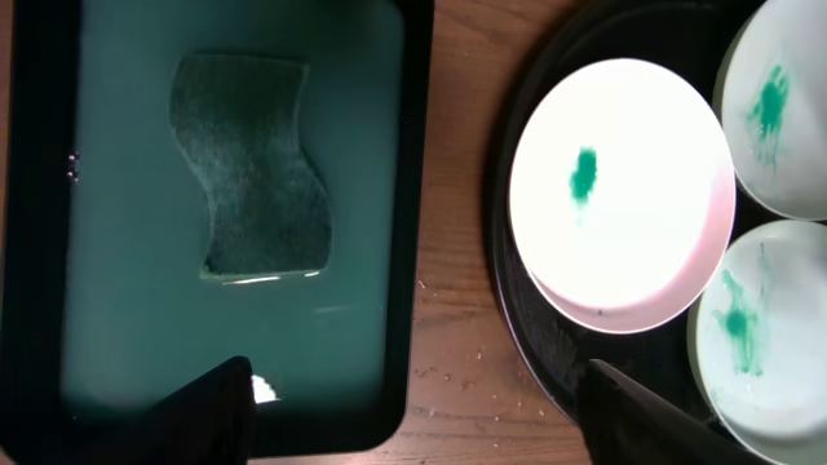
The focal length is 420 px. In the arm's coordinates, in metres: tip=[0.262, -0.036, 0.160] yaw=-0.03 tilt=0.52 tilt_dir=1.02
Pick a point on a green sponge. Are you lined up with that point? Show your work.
Green sponge: pixel (237, 91)
Where the gripper would land: (339, 285)
Offset right in the picture ≈ -0.056 m
Offset up in the picture ≈ 0.109 m
Picture right, in the arm's axes = (cos(yaw), sin(yaw)) = (cos(-0.03), sin(-0.03)) = (1.000, -0.030)
Picture up, in the arm's axes = (-sin(yaw), cos(yaw)) = (0.030, 1.000)
Move = offset right · picture right + offset up · picture up = -0.056 · (1.000, -0.030) + 0.109 · (0.030, 1.000) = (-0.053, 0.111) m
Goal = tip + move = (0.262, -0.036) + (-0.053, 0.111) = (0.209, 0.075) m
Distance to move = √((-0.053)² + 0.111²) = 0.123 m
Lined up (within 0.02 m)? 0.123 ≥ 0.02, so no
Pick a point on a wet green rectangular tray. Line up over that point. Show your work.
Wet green rectangular tray: pixel (56, 353)
Where the gripper would land: (339, 285)
Offset right in the picture ≈ -0.146 m
Offset up in the picture ≈ -0.031 m
Picture right, in the arm's axes = (cos(yaw), sin(yaw)) = (cos(-0.03), sin(-0.03)) = (1.000, -0.030)
Picture up, in the arm's axes = (-sin(yaw), cos(yaw)) = (0.030, 1.000)
Move = offset right · picture right + offset up · picture up = -0.146 · (1.000, -0.030) + (-0.031) · (0.030, 1.000) = (-0.147, -0.027) m
Goal = tip + move = (0.262, -0.036) + (-0.147, -0.027) = (0.115, -0.063) m
Distance to move = √((-0.147)² + (-0.027)²) = 0.149 m
Lined up to begin with (within 0.02 m)? 0.149 ≥ 0.02, so no
